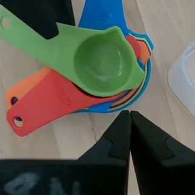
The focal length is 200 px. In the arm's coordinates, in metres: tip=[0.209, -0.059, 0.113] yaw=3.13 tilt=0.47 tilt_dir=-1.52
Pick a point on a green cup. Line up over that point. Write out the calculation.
Green cup: pixel (102, 58)
Going straight down, the gripper lands at: (123, 115)
Error right in the picture ≈ -0.019 m
Error up in the picture ≈ 0.044 m
Picture right, in the arm's axes = (cos(yaw), sin(yaw)) = (cos(3.13), sin(3.13)) = (-1.000, 0.012)
Picture up, in the arm's axes = (-sin(yaw), cos(yaw)) = (-0.012, -1.000)
Move = error right × picture right + error up × picture up = -0.019 × (-1.000, 0.012) + 0.044 × (-0.012, -1.000) = (0.018, -0.044) m
Target = tip + move = (0.209, -0.059) + (0.018, -0.044) = (0.227, -0.103) m
Length of the move = √(0.018² + (-0.044)²) = 0.048 m
Already lined up (within 0.02 m)? 0.048 ≥ 0.02, so no
